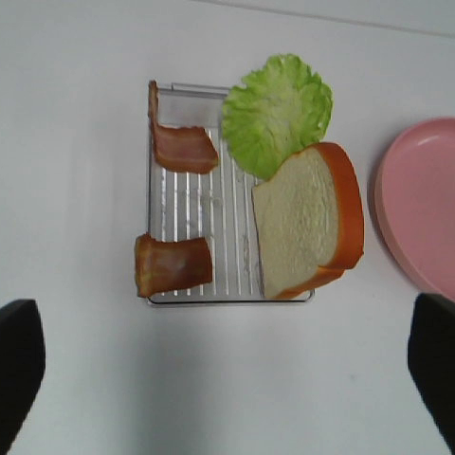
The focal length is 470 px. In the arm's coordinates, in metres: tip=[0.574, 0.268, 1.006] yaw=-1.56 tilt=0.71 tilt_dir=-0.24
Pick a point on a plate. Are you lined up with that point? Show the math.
Plate: at (452, 190)
Spot straight below the gripper: (146, 350)
Gap right in the picture ≈ 0.305 m
Gap up in the picture ≈ 0.164 m
Picture right, in the arm's axes = (cos(yaw), sin(yaw)) = (cos(-1.56), sin(-1.56)) = (0.011, -1.000)
Picture up, in the arm's axes = (-sin(yaw), cos(yaw)) = (1.000, 0.011)
Move = gap right × picture right + gap up × picture up = 0.305 × (0.011, -1.000) + 0.164 × (1.000, 0.011) = (0.167, -0.303) m
Goal = tip + move = (0.574, 0.268) + (0.167, -0.303) = (0.741, -0.035) m
Length of the move = √(0.167² + (-0.303)²) = 0.346 m
Lined up (within 0.02 m)? 0.346 ≥ 0.02, so no
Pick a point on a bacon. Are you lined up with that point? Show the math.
Bacon: at (185, 149)
Spot straight below the gripper: (146, 350)
Gap right in the picture ≈ 0.025 m
Gap up in the picture ≈ 0.181 m
Picture right, in the arm's axes = (cos(yaw), sin(yaw)) = (cos(-1.56), sin(-1.56)) = (0.011, -1.000)
Picture up, in the arm's axes = (-sin(yaw), cos(yaw)) = (1.000, 0.011)
Move = gap right × picture right + gap up × picture up = 0.025 × (0.011, -1.000) + 0.181 × (1.000, 0.011) = (0.181, -0.023) m
Goal = tip + move = (0.574, 0.268) + (0.181, -0.023) = (0.755, 0.245) m
Length of the move = √(0.181² + (-0.023)²) = 0.182 m
Lined up (within 0.02 m)? 0.182 ≥ 0.02, so no
